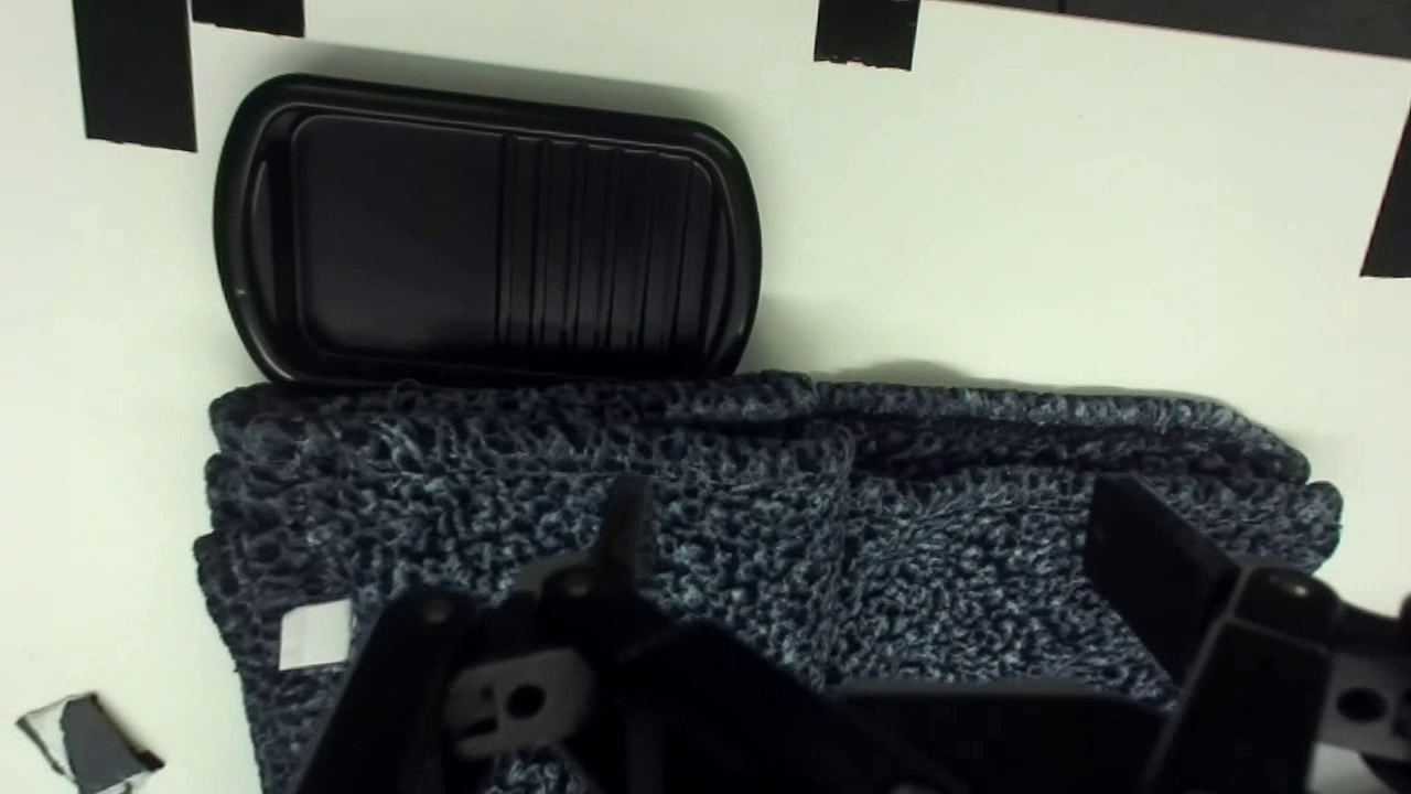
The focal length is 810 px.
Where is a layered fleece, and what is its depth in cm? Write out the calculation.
Pixel: (728, 529)
Edge pixels: (204, 595), (1327, 483)
Apparent size = √((1327 − 204)² + (595 − 483)²) = 1129 px
Actual size ≈ 60.2 cm
Distance from the camera = focal length × actual size ÷ apparent size = 810 × 60.2 ÷ 1129 = 43.2 cm
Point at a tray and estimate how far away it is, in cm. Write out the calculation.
Pixel: (420, 233)
Edge pixels: (213, 228), (758, 228)
Apparent size = 758 − 213 = 545 px
Actual size ≈ 26.4 cm
Distance from the camera = focal length × actual size ÷ apparent size = 810 × 26.4 ÷ 545 = 39.2 cm
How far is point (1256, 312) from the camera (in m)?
0.469
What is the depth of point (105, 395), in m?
0.440
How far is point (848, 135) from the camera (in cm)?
42.7
